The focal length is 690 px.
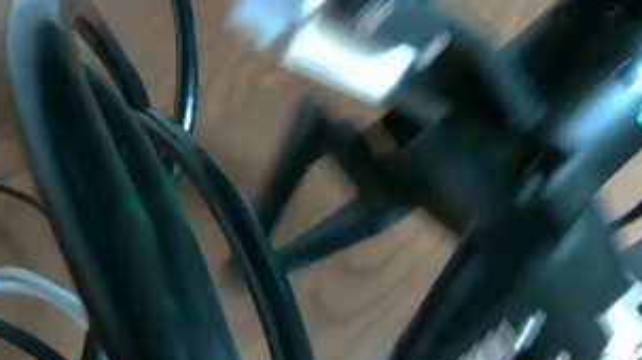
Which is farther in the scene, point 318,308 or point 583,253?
point 318,308

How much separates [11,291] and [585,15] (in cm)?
34.0

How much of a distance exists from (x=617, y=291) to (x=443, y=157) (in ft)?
0.199

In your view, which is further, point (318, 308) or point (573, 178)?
point (318, 308)

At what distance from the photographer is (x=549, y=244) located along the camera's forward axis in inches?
6.67

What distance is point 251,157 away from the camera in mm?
660

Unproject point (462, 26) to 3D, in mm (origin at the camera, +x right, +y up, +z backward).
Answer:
(38, 40, -184)

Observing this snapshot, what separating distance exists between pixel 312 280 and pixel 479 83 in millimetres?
415

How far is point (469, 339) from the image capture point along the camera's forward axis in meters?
0.164

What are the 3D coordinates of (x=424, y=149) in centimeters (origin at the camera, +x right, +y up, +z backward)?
(3.1, 0.9, -20.3)

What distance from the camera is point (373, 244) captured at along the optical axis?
2.302ft

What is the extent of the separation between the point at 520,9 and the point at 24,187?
668 mm

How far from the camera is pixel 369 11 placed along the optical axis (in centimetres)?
17.0

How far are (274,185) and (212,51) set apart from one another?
0.511 metres

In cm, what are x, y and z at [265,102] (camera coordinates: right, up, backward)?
(-5.8, 8.1, -74.7)

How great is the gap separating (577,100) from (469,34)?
4.0 cm

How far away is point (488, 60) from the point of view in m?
0.194

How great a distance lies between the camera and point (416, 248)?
2.488 feet

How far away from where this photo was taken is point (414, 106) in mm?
222

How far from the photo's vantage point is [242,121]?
2.258 feet
